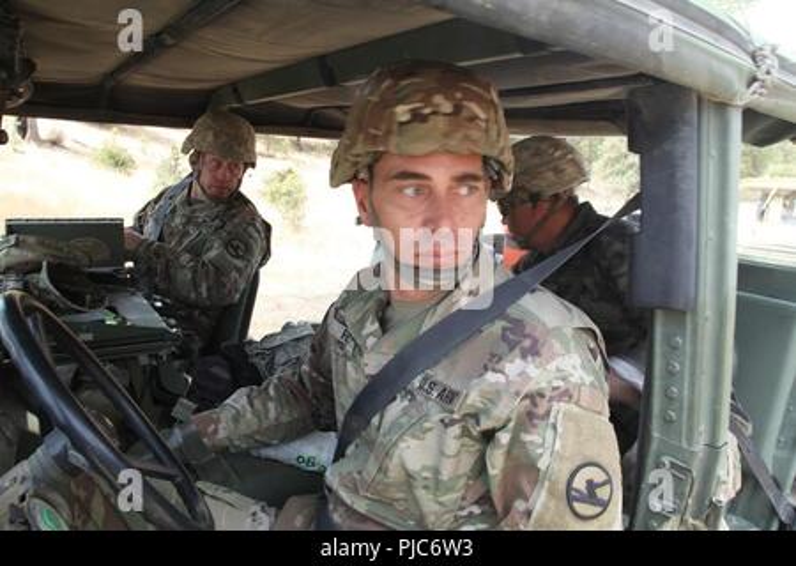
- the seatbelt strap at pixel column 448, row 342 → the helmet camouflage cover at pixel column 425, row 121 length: 0.3 m.
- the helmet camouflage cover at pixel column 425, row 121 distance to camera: 1.7 m.
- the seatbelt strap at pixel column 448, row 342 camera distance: 1.7 m.
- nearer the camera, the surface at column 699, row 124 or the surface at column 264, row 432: The surface at column 699, row 124.
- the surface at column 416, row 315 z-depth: 1.8 m.
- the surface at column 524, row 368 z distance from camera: 1.6 m.
